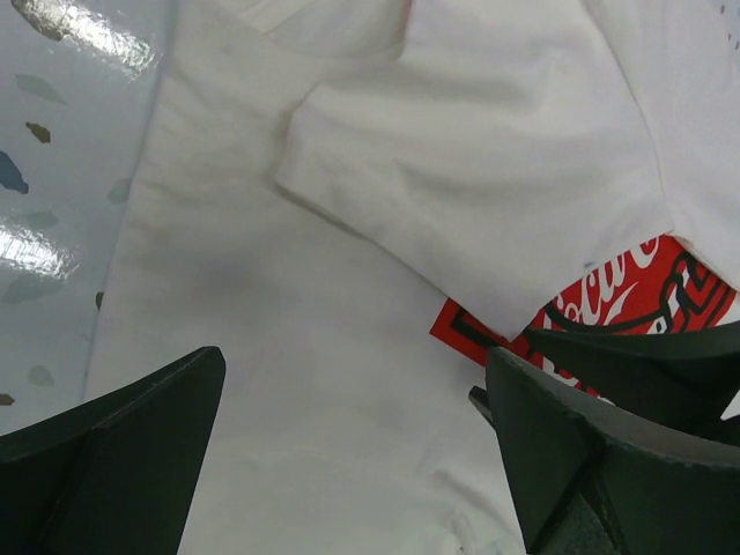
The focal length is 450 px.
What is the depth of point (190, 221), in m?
0.183
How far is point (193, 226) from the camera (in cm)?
18.4
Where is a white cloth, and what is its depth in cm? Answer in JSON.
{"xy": [353, 448], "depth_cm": 24.6}
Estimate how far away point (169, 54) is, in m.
0.166
